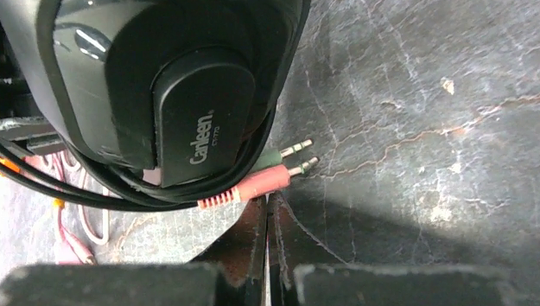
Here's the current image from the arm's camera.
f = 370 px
How far away does pixel (85, 239) sit from the point where this was shot? (in meters) Answer in a sentence. -> The camera is 0.311 metres from pixel (85, 239).
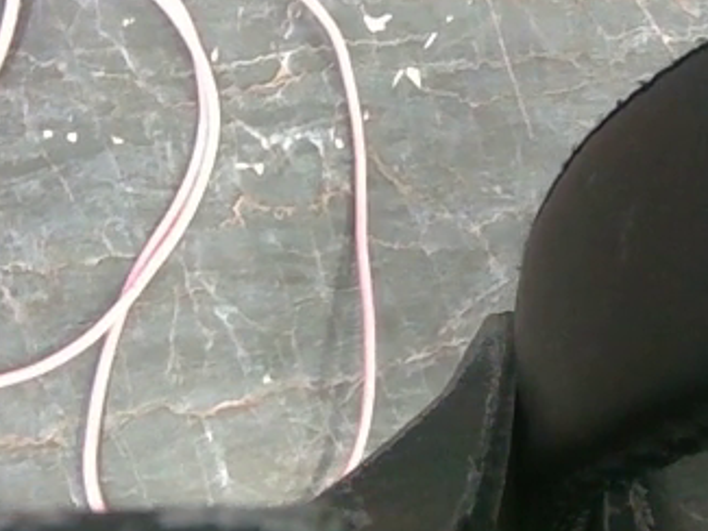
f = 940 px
How far away does pixel (81, 440) sit from the point where this was shot? (in meters) Answer in a sentence. -> The camera is 0.329 metres from pixel (81, 440).
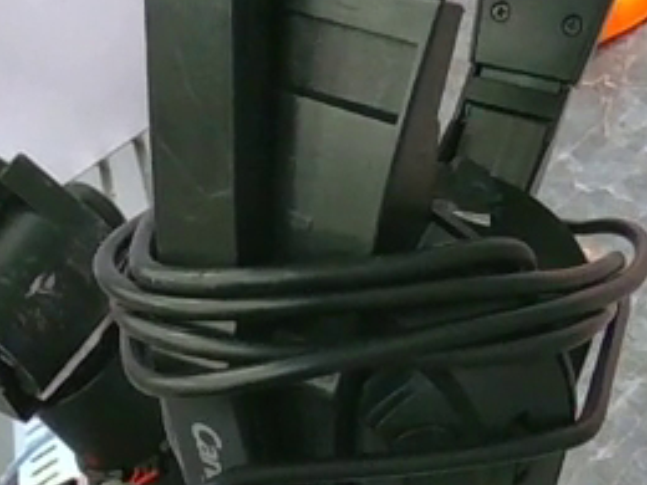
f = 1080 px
How far away does pixel (615, 426) sit from the point where this was shot? (in meters) Answer in a sentence. -> The camera is 0.387 metres from pixel (615, 426).
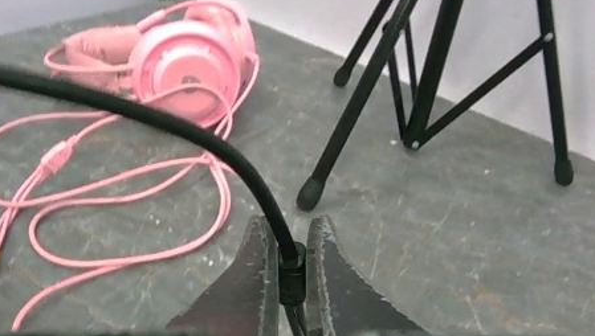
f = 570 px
How far away does pixel (529, 105) sit from the point where this was shot? (in meters) Answer in a sentence. -> The camera is 0.671 metres from pixel (529, 105).
